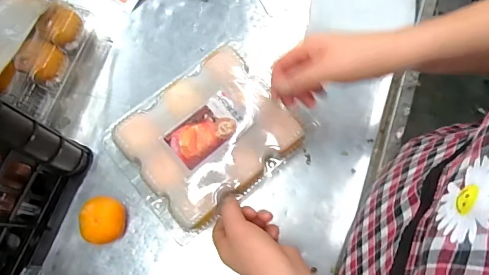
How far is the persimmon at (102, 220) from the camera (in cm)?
45.3
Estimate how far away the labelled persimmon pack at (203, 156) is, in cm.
47.3
